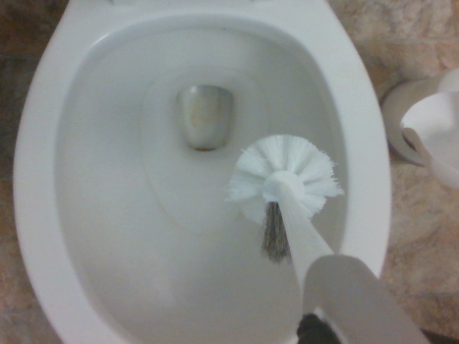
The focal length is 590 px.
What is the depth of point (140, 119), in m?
0.752
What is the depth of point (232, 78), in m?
0.781
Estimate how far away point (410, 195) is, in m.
0.926
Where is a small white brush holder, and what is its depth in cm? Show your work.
Pixel: (431, 115)
Edges: (433, 172), (446, 71)
Size in the image = √((446 - 433)² + (172 - 71)²) = 102 px
Real size ≈ 13.6 cm
Depth = focal length · real size / size in the image = 590 · 13.6 / 102 = 78.7 cm
